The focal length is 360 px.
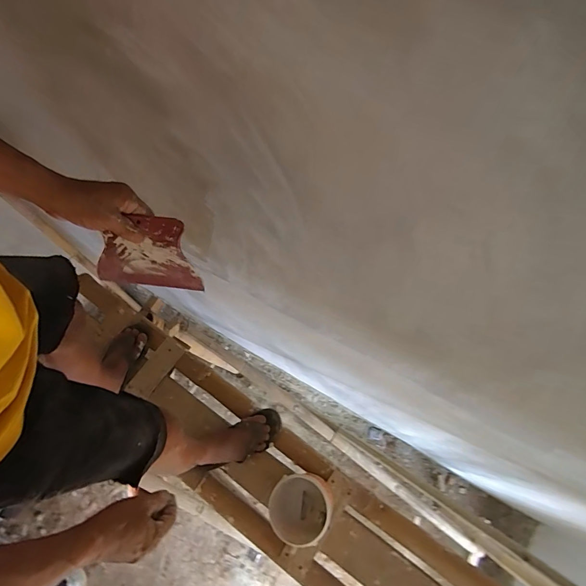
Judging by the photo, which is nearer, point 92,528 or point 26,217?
point 92,528

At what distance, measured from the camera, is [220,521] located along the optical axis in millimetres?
1457

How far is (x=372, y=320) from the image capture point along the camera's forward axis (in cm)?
87.9

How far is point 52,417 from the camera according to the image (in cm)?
47.1

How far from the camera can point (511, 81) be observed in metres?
0.27

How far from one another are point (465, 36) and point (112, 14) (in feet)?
1.41

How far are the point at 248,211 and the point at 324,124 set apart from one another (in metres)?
0.34

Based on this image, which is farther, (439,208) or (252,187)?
(252,187)

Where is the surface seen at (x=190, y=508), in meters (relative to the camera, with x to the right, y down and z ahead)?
(-0.412, 0.864, 1.446)

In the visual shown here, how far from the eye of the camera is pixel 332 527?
0.99m

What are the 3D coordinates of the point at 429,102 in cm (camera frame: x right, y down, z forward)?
(12.3, -17.1, 32.5)

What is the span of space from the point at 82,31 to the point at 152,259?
1.079 ft

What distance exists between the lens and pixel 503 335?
616mm

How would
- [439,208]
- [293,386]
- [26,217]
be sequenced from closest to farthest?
[439,208] → [26,217] → [293,386]

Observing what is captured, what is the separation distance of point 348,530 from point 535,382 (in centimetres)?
65.0

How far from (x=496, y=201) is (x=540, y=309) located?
214mm

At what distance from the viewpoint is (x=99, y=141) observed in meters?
0.82

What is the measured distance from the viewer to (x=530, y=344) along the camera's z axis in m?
0.59

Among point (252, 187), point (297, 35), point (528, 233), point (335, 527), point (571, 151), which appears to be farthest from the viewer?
point (335, 527)

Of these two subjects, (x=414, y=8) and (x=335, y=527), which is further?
(x=335, y=527)

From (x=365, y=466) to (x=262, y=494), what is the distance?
3.404 feet

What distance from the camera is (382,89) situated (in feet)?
1.12

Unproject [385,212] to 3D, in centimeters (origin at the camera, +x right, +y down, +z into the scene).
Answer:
(12.6, -10.9, 49.0)
